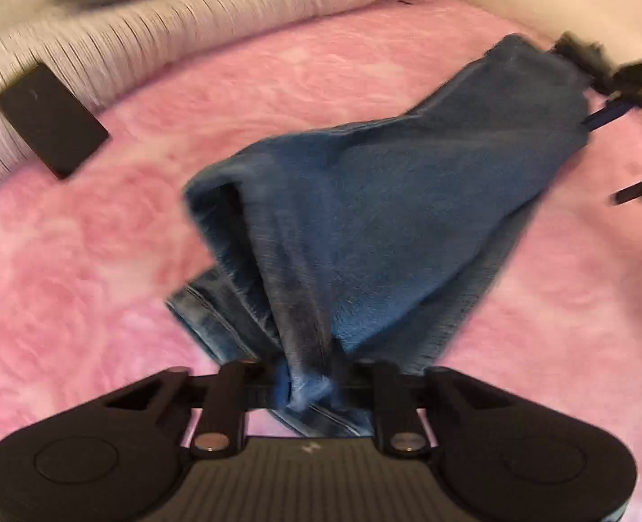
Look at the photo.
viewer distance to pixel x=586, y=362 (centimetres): 21
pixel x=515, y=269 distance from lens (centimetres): 25
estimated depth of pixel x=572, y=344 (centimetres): 22
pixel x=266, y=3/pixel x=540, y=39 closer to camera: pixel x=266, y=3
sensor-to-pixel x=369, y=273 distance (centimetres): 21
